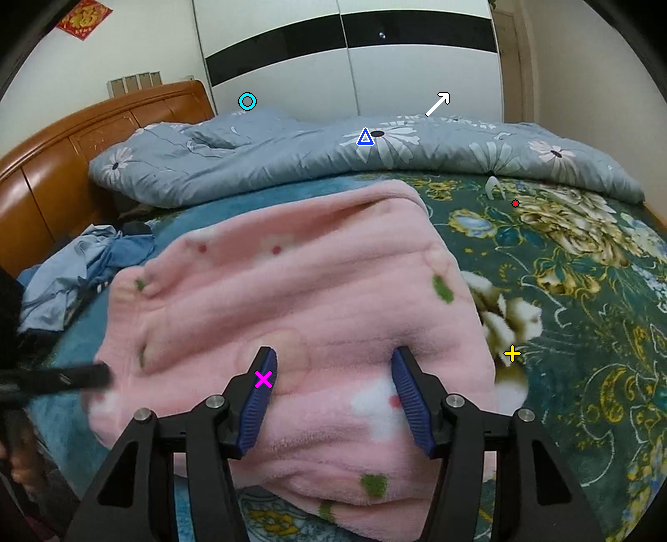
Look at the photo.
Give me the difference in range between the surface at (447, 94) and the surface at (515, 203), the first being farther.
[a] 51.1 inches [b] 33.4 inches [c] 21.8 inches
[b] 33.4 inches
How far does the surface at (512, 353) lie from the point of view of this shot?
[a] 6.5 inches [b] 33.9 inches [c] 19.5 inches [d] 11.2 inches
[a] 6.5 inches
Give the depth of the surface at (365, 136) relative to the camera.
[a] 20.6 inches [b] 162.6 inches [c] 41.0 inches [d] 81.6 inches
[a] 20.6 inches
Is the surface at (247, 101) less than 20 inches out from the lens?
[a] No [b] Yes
[a] No
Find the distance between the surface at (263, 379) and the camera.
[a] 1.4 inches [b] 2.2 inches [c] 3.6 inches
[c] 3.6 inches
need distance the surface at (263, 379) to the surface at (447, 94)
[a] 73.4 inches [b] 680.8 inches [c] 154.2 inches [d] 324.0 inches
[a] 73.4 inches
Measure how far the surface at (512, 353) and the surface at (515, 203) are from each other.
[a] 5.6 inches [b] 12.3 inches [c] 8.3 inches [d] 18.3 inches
[b] 12.3 inches
